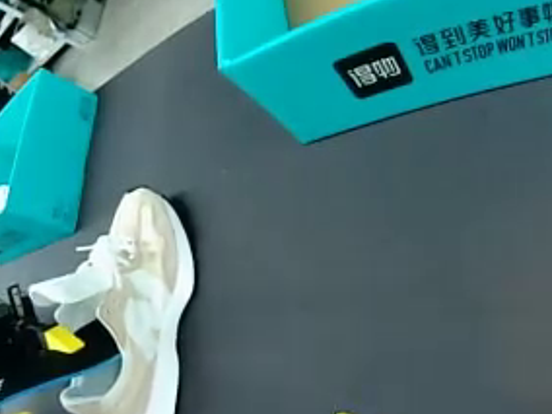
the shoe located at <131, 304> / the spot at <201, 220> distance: 13.4 centimeters
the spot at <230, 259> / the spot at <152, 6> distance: 264.3 centimeters
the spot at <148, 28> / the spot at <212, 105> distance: 227.0 centimeters
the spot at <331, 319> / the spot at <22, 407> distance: 62.9 centimeters
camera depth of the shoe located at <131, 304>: 39.2 centimeters
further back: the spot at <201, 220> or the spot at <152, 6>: The spot at <152, 6>
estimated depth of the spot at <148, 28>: 241.8 centimeters
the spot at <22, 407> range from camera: 58.6 centimeters
